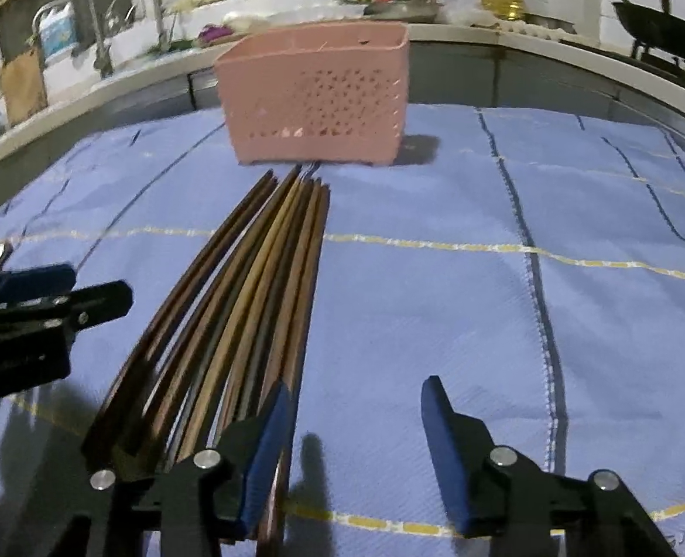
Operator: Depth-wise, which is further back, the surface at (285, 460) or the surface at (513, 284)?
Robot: surface at (513, 284)
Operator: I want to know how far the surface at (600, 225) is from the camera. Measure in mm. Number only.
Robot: 217
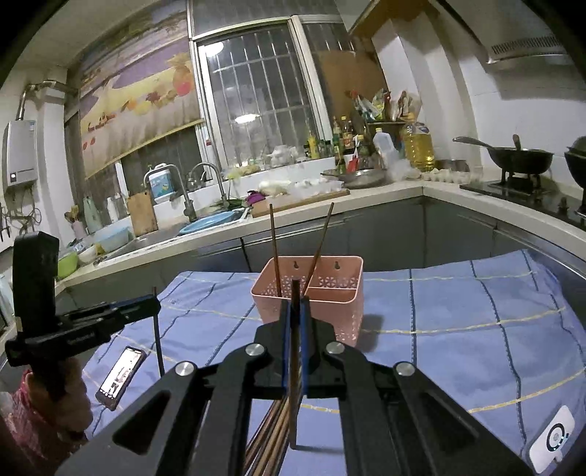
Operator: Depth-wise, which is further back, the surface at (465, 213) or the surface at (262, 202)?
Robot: surface at (262, 202)
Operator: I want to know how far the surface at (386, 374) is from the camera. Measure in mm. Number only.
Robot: 70
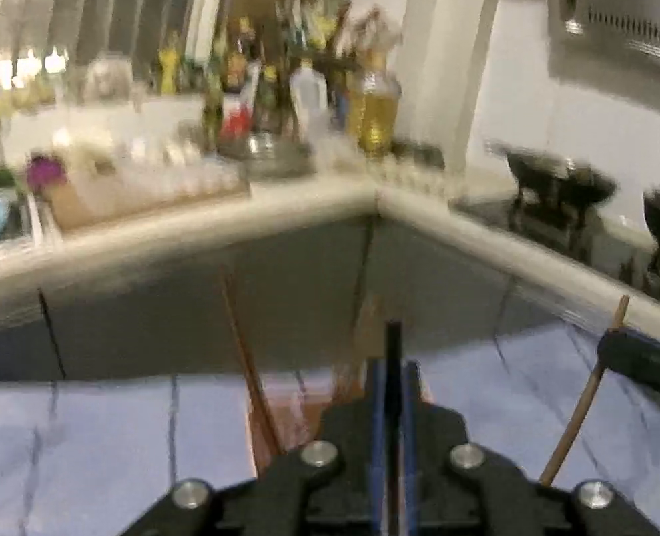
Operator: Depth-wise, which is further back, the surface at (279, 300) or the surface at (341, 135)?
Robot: surface at (341, 135)
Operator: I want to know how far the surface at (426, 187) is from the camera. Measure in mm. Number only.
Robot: 1017
